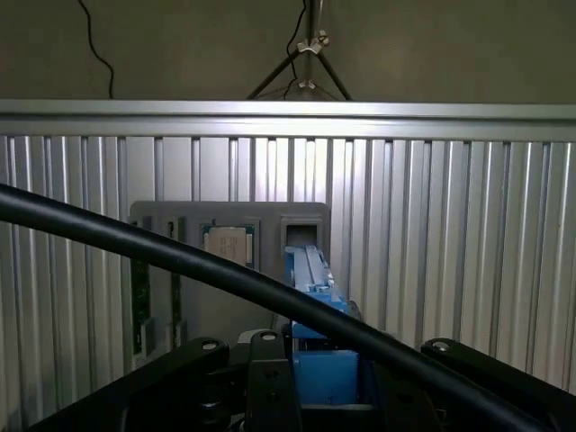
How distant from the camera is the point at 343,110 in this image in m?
0.363

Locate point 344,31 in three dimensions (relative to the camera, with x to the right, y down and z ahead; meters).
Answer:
(0.195, -0.652, 1.213)

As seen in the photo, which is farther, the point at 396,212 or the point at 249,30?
the point at 249,30

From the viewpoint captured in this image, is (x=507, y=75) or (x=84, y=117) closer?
(x=84, y=117)

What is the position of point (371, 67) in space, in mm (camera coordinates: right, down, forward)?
(288, -525, 1217)

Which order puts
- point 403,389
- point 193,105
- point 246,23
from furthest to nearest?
point 246,23 > point 193,105 > point 403,389

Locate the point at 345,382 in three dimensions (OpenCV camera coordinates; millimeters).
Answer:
(18, 50, 108)

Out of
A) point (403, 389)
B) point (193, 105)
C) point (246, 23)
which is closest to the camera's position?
point (403, 389)

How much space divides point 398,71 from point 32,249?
1196mm

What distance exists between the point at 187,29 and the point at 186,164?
1.037m

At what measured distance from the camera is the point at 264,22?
1.186 meters

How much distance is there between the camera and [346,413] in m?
0.083

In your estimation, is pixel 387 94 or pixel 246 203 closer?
pixel 246 203

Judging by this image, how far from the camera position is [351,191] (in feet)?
1.213

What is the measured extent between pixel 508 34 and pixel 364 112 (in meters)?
1.213

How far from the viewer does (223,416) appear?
99 millimetres

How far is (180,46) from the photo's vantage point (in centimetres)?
119.3

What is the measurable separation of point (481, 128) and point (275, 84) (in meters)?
0.799

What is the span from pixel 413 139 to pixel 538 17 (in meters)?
1.274

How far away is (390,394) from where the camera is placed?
80 mm

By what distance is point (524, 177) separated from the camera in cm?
36.7

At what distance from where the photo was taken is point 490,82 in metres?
1.214

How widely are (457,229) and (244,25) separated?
3.624 feet
